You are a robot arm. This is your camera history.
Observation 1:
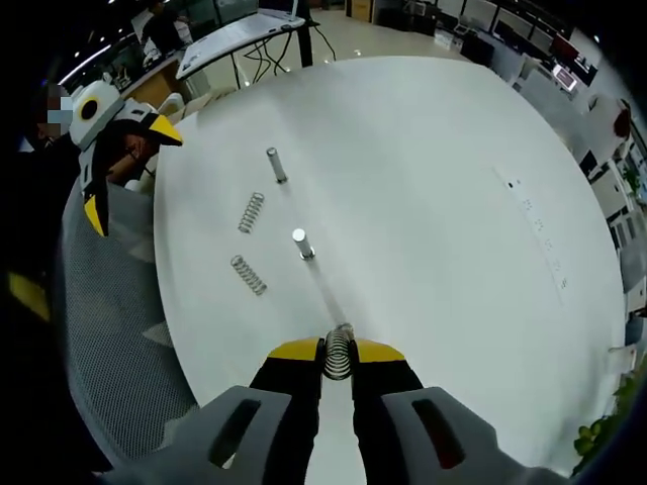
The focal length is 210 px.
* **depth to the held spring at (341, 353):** 0.109 metres
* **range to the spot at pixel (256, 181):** 0.278 metres
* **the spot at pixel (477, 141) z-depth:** 0.301 metres
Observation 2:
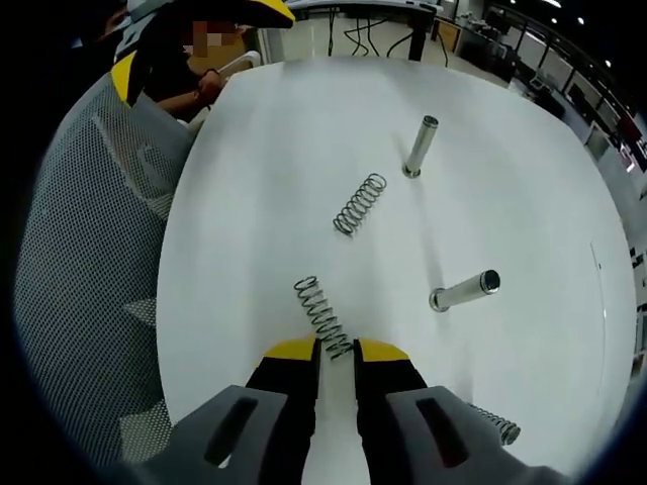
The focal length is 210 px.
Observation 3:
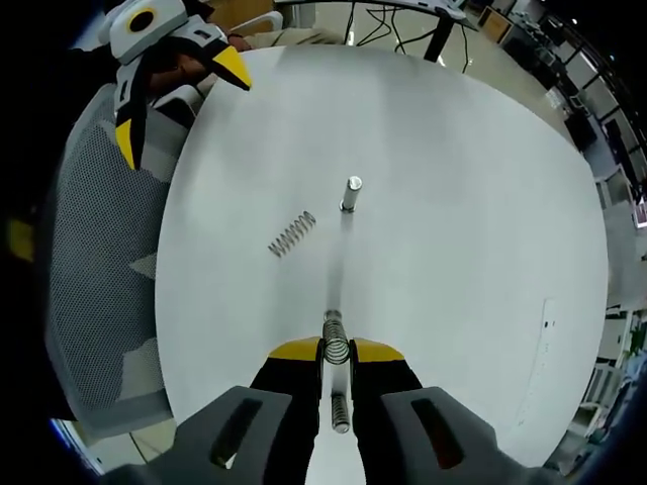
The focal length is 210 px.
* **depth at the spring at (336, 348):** 0.119 metres
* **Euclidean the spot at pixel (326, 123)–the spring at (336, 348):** 0.242 metres
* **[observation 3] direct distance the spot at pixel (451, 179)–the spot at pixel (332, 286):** 0.192 metres
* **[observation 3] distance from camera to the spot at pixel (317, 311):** 0.201 metres
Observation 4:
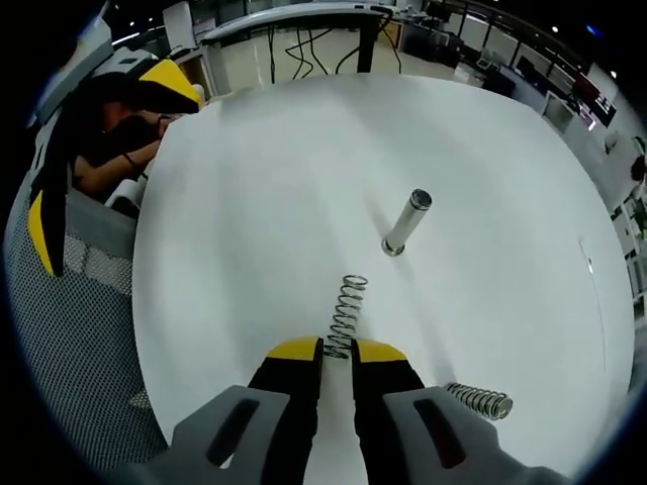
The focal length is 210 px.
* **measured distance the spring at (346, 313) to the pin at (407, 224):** 0.066 metres
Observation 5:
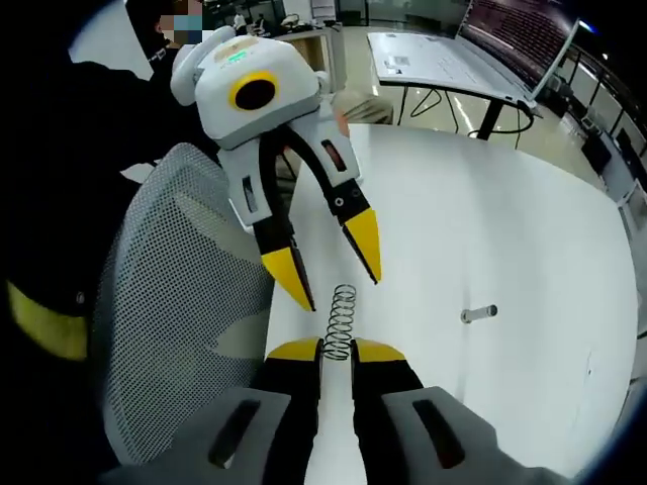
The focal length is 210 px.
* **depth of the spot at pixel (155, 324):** 0.144 metres
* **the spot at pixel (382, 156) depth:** 0.318 metres
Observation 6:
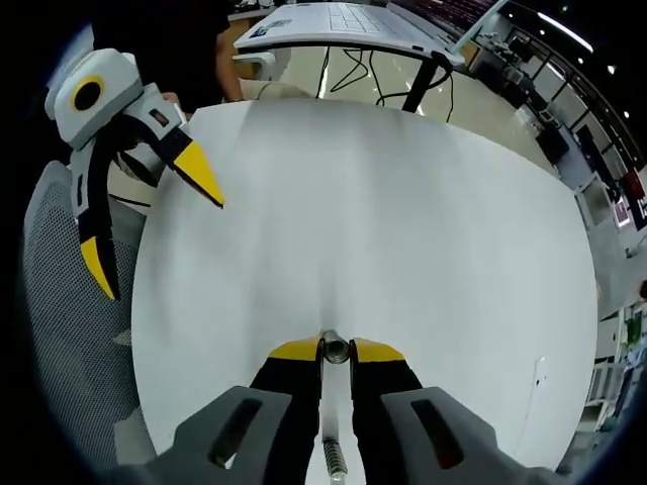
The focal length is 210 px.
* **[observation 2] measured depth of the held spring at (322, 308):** 0.132 metres
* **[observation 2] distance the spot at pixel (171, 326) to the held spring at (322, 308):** 0.122 metres
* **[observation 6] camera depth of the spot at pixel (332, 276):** 0.201 metres
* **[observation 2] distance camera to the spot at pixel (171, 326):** 0.126 metres
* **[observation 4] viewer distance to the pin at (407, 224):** 0.115 metres
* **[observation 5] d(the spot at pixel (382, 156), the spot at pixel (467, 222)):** 0.168 metres
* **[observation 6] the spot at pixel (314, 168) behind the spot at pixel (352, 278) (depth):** 0.037 metres
